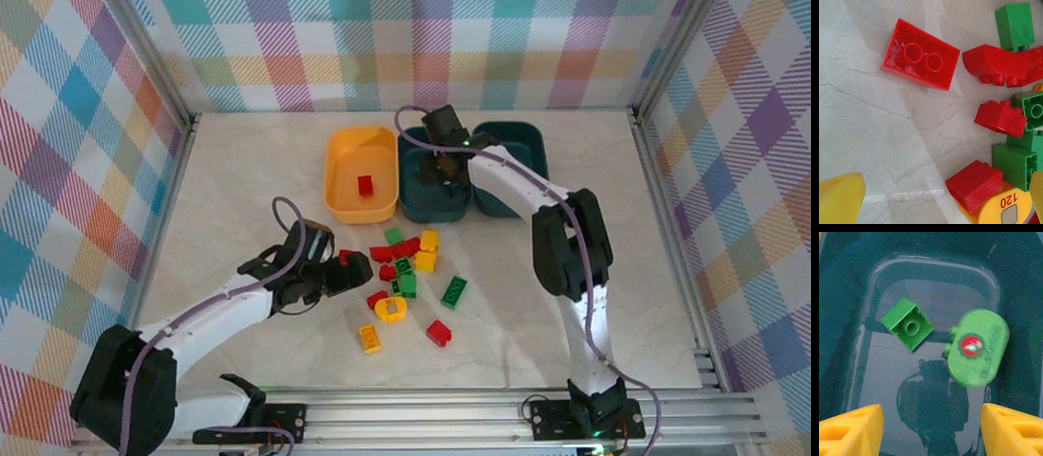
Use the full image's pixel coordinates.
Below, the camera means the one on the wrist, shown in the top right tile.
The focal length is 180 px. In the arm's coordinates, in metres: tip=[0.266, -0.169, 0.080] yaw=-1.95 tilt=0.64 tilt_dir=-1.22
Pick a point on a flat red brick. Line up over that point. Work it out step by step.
Flat red brick: at (923, 53)
Going straight down, the gripper lands at: (908, 154)
Offset right in the picture ≈ 0.005 m
Offset up in the picture ≈ 0.074 m
Picture right, in the arm's axes = (cos(yaw), sin(yaw)) = (cos(-1.95), sin(-1.95)) = (-0.370, -0.929)
Picture up, in the arm's axes = (-sin(yaw), cos(yaw)) = (0.929, -0.370)
Move = offset right × picture right + offset up × picture up = 0.005 × (-0.370, -0.929) + 0.074 × (0.929, -0.370) = (0.067, -0.032) m
New position = tip + move = (0.266, -0.169) + (0.067, -0.032) = (0.333, -0.201) m
Length of the move = √(0.067² + (-0.032)²) = 0.074 m
Already lined up (within 0.02 m)? 0.074 ≥ 0.02, so no
